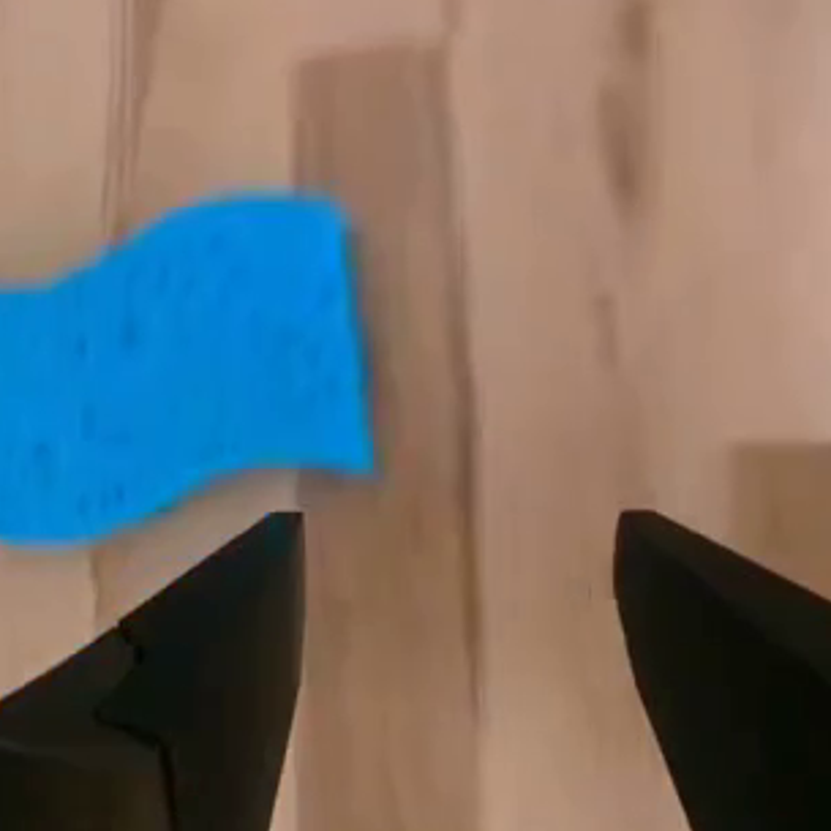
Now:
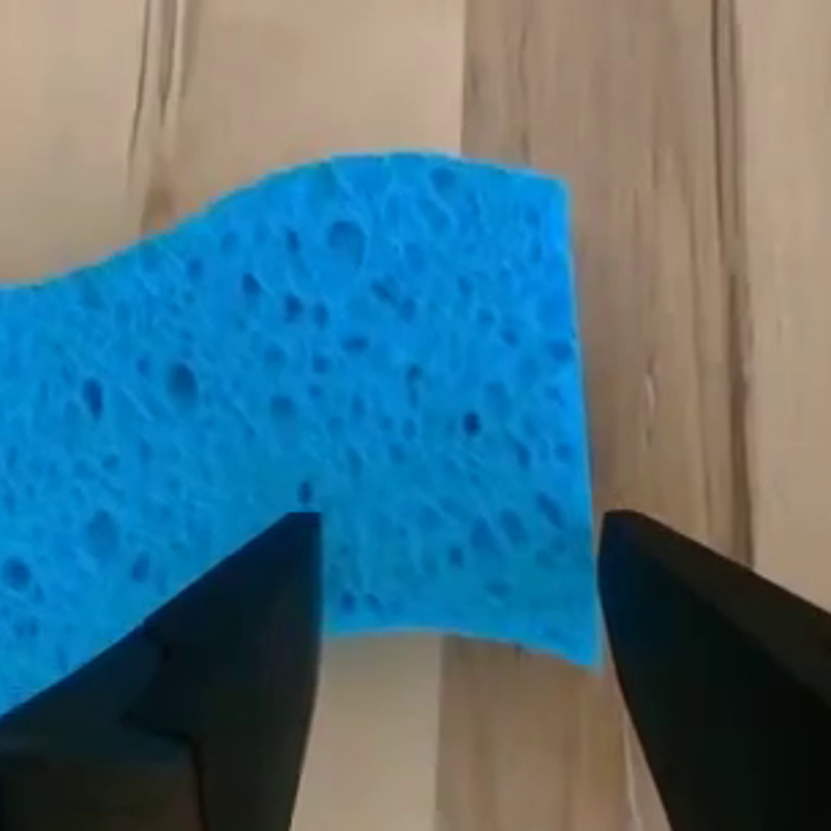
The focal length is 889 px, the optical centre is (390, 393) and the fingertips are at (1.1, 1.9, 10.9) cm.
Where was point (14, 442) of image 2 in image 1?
[39, 375]
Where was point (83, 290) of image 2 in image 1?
[76, 283]
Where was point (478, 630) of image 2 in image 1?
[314, 465]
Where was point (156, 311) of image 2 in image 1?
[112, 284]
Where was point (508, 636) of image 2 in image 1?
[331, 466]
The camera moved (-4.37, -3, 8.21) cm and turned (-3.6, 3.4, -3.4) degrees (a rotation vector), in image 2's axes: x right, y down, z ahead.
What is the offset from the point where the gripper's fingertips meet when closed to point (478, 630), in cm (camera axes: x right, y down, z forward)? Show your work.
Same point in image 1: (314, 465)
Lens distortion: small
With the camera's turn undone = (314, 465) rotated by (3.6, -3.4, 3.4) degrees = (258, 403)
Parallax in y = 403 − 630 = -227 px
Pixels from centre = 403 − 393 = 10 px
Depth = (focal length × move down − pixels from centre × move ahead) / parallax = (889 × (-3) − 10 × 8.21) / (-227) = (-2667 − 82.1) / (-227) = -2749.1 / (-227) = 12.1 cm
Right of the camera = (x − centre x) × depth / focal length = (478 − 390) × 12.1 / 889 = 1.2 cm
Down from the camera = (y − centre y) × depth / focal length = (630 − 393) × 12.1 / 889 = 3.2 cm
From the fingertips = (right, down, depth) − fingertips = (1.2, 3.2, 12.1) − (1.1, 1.9, 10.9) = (0.1, 1.3, 1.2) cm
Between the fingers? maybe
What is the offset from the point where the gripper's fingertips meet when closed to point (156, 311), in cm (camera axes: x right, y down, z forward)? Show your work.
Same point in image 1: (112, 284)
Lens distortion: small
With the camera's turn undone = (112, 284) rotated by (3.6, -3.4, 3.4) degrees = (59, 205)
Parallax in y = 205 − 311 = -106 px
Pixels from centre = 205 − 393 = -188 px
Depth = (focal length × move down − pixels from centre × move ahead) / parallax = (889 × (-3) − (-188) × 8.21) / (-106) = (-2667 − (-1543.48)) / (-106) = -1123.52 / (-106) = 10.6 cm
Right of the camera = (x − centre x) × depth / focal length = (156 − 390) × 10.6 / 889 = -2.8 cm
Down from the camera = (y − centre y) × depth / focal length = (311 − 393) × 10.6 / 889 = -1.0 cm
From the fingertips = (right, down, depth) − fingertips = (-2.8, -1.0, 10.6) − (1.1, 1.9, 10.9) = (-3.9, -2.9, -0.3) cm
Between the fingers? no
